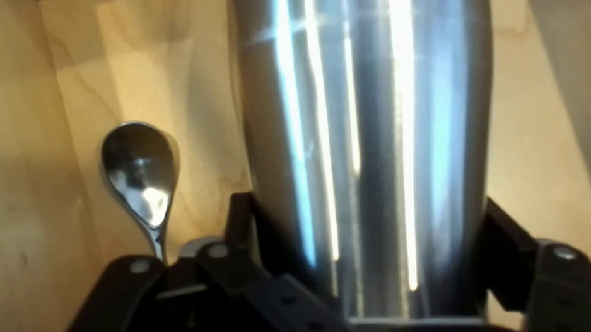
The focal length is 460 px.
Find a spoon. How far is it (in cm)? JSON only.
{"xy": [139, 167], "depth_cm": 17.6}
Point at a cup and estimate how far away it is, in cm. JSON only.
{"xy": [364, 96], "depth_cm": 12.6}
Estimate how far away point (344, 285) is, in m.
0.13
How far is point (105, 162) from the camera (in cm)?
17.6
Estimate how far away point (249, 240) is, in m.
0.13
